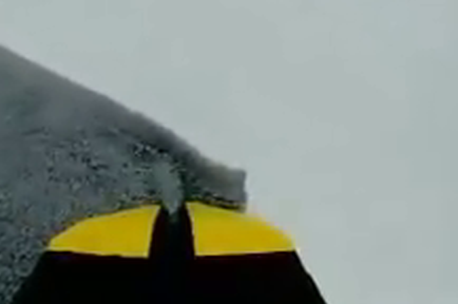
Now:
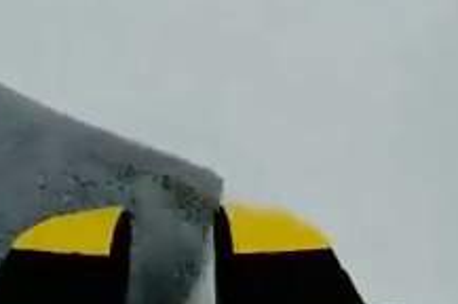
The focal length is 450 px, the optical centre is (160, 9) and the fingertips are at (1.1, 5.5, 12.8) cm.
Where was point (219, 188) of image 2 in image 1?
[240, 184]
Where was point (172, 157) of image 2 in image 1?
[177, 137]
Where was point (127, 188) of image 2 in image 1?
[144, 174]
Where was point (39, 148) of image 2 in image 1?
[41, 120]
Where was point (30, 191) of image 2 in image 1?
[35, 172]
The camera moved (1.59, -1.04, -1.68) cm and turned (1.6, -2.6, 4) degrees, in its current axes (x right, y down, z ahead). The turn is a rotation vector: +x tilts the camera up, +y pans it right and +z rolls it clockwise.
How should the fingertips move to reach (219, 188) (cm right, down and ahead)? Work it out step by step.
Match in image 1: (240, 184)
Lens distortion: large, but it mostly cancels out here
Without the rotation = (240, 184) rotated by (-1.6, 2.6, -4) degrees = (275, 194)
Parallax in x = 275 − 219 = 56 px
Pixels from centre = 275 − 160 = 115 px
Depth = (focal length × move right − pixels from centre × move ahead) ÷ parallax = (450 × 1.59 − 115 × (-1.68)) ÷ 56 = (715.5 − (-193.2)) ÷ 56 = 908.7 ÷ 56 = 16.2 cm
Right of the camera ≈ 2.3 cm
Down from the camera ≈ 6.9 cm
From the fingertips = (right, down, depth) − fingertips = (2.3, 6.9, 16.2) − (1.1, 5.5, 12.8) = (1.2, 1.4, 3.4) cm
Would the fingertips close on that exact spot? no
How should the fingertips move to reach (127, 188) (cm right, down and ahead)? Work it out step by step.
Match in image 1: (144, 174)
Lens distortion: large, but it mostly cancels out here
Without the rotation = (144, 174) rotated by (-1.6, 2.6, -4) degrees = (176, 188)
Parallax in x = 176 − 127 = 49 px
Pixels from centre = 176 − 160 = 16 px
Depth = (focal length × move right − pixels from centre × move ahead) ÷ parallax = (450 × 1.59 − 16 × (-1.68)) ÷ 49 = (715.5 − (-26.88)) ÷ 49 = 742.38 ÷ 49 = 15.2 cm
Right of the camera ≈ -1.2 cm
Down from the camera ≈ 6.5 cm
From the fingertips = (right, down, depth) − fingertips = (-1.2, 6.5, 15.2) − (1.1, 5.5, 12.8) = (-2.3, 1.0, 2.4) cm
Would the fingertips close on that exact spot? no
